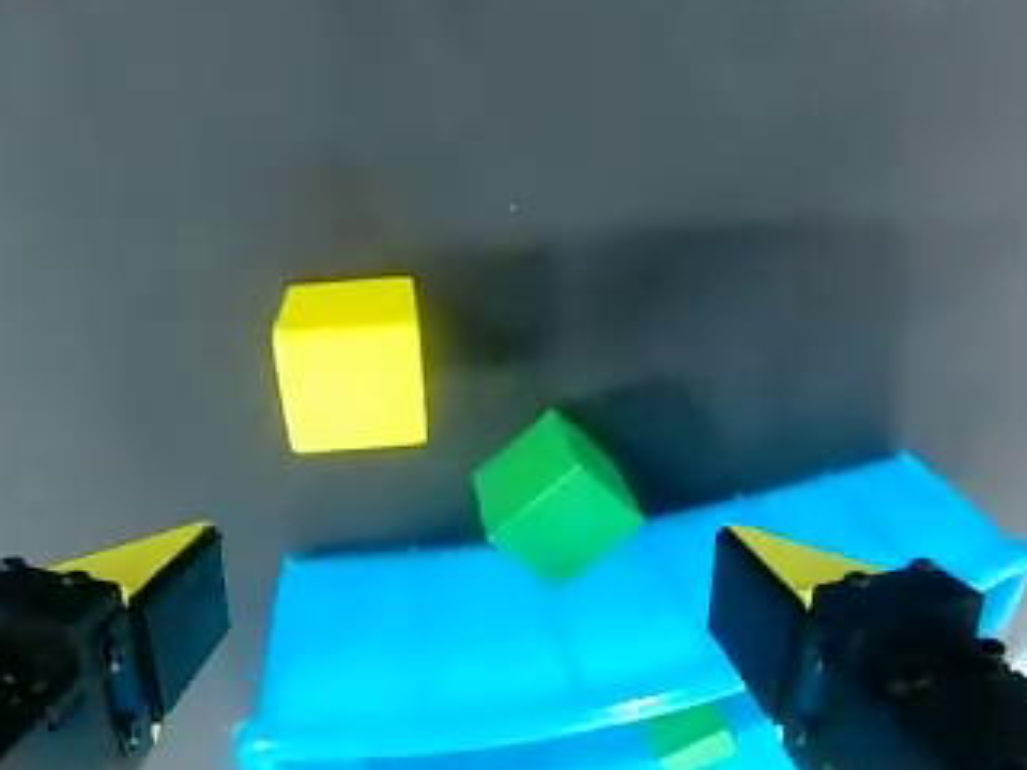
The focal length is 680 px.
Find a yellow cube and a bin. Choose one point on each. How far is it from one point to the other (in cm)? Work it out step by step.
Yellow cube: pixel (351, 364), depth ≈ 13.0 cm
Bin: pixel (569, 640), depth ≈ 14.8 cm
Difference across the image ≈ 8.3 cm
Depth difference = 14.8 - 13.0 = 1.8 cm
Straight-line distance = √(difference across the image² + depth difference²) = √(8.3² + 1.8²) = 8.5 cm
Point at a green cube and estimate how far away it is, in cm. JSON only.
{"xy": [560, 489], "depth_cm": 15.0}
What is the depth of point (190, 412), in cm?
16.3
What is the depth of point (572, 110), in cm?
14.8
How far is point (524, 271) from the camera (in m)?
0.160
